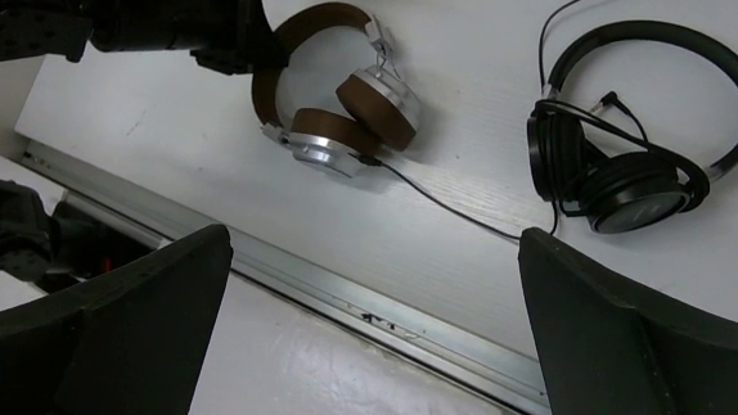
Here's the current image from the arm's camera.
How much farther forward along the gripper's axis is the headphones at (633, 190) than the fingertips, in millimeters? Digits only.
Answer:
125
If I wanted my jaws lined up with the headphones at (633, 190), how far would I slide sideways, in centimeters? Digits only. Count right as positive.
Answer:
16.5
